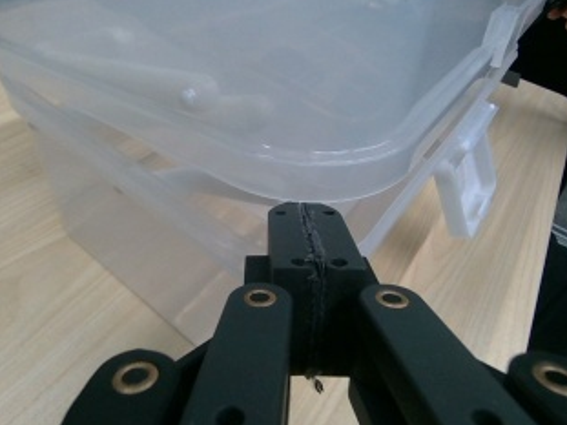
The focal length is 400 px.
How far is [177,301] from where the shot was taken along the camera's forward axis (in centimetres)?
19.5

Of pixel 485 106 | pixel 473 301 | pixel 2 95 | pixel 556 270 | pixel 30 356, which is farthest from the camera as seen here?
pixel 556 270

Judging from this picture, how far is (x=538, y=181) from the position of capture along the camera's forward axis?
375mm

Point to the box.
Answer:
(245, 101)

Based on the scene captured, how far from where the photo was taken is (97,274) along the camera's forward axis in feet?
0.73

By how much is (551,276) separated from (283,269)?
412mm

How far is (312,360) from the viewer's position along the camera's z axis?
8.2cm

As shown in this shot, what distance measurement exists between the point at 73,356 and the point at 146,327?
1.43 inches

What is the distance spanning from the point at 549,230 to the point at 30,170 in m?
0.40

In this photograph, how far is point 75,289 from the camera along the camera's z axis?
0.696 ft

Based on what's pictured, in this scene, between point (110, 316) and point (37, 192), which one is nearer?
point (110, 316)

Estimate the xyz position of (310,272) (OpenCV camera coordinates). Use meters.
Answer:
(0.005, 0.012, 0.079)

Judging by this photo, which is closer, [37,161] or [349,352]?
[349,352]

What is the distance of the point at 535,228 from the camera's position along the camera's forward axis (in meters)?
0.33

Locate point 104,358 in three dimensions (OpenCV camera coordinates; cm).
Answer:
(-8.8, 7.2, 19.1)

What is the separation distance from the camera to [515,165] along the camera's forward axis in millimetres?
388

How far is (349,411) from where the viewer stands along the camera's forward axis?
19.8 cm
